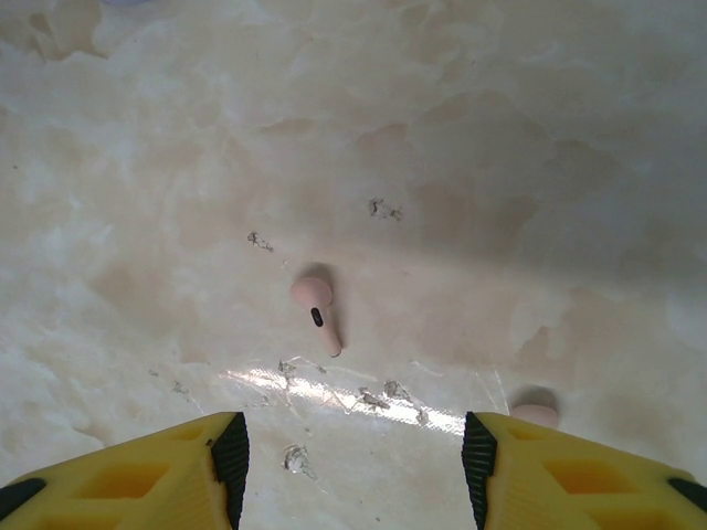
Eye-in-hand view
the pale pink earbud at (310,293) lateral position vs fingertips - Left by 0.017 m.
